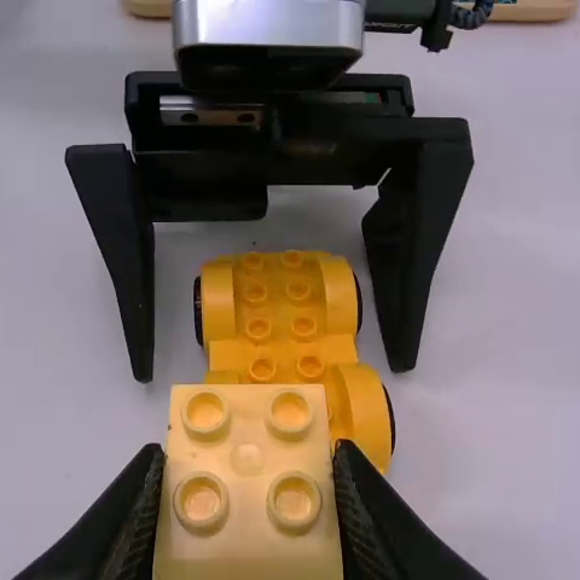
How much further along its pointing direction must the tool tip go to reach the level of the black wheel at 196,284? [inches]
~3.6 in

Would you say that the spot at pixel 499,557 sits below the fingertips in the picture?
Yes

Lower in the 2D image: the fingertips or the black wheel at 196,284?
The fingertips

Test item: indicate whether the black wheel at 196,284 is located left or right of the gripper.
Left

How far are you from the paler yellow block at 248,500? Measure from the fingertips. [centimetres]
~1.1 cm

